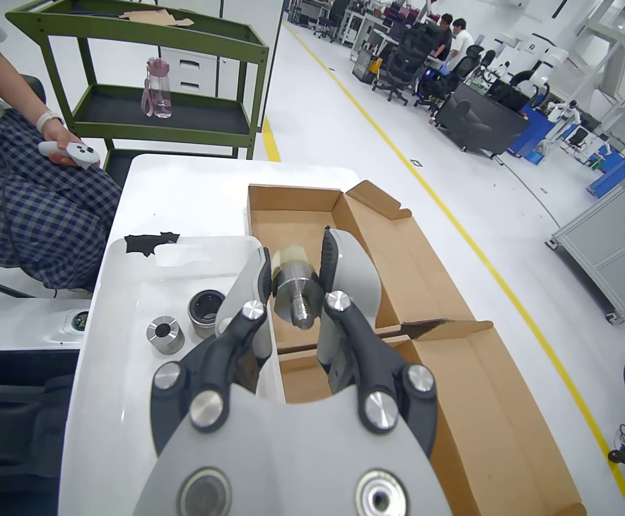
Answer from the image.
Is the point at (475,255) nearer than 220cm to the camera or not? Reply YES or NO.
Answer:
YES
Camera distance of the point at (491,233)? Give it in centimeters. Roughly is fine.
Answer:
206cm
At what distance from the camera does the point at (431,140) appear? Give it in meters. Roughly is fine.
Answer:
3.21m
